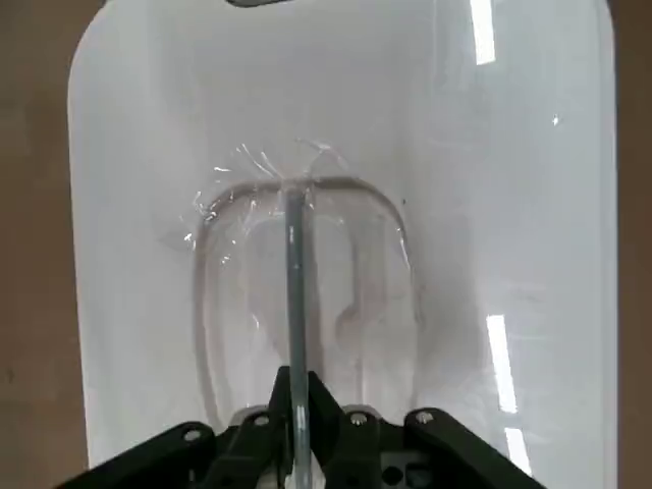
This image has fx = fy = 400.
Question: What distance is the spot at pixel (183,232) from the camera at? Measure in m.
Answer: Roughly 0.196 metres from the viewpoint.

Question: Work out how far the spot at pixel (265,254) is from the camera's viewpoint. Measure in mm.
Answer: Roughly 182 millimetres from the viewpoint.

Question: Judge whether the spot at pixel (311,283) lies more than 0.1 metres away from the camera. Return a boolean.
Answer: true

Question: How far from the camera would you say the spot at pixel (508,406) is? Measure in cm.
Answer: 16.9 centimetres or so.

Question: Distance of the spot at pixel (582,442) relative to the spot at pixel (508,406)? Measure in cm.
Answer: My estimate is 3.3 centimetres.

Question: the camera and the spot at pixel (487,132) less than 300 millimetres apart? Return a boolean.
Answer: true

